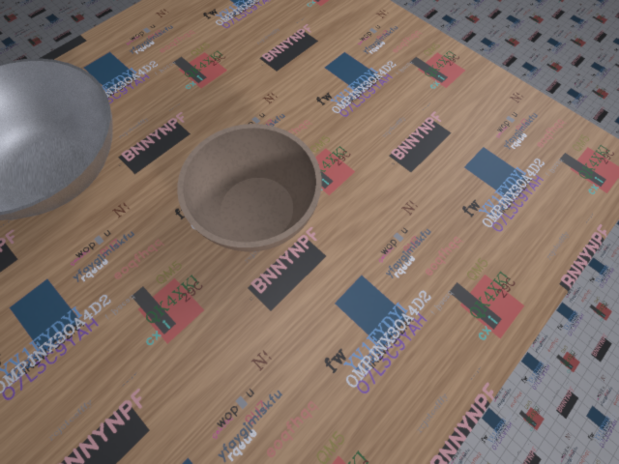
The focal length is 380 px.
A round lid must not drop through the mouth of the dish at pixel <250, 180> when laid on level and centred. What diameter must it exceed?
around 11 cm

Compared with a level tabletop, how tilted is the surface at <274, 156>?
around 66 degrees

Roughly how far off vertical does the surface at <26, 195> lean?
around 81 degrees

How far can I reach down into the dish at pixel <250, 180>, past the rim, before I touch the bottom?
around 5 cm

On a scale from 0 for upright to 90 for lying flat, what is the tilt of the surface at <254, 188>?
around 90 degrees

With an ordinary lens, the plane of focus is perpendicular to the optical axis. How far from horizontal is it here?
around 24 degrees

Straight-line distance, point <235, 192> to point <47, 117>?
around 22 cm

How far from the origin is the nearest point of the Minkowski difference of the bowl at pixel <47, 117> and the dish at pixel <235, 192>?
around 7 cm

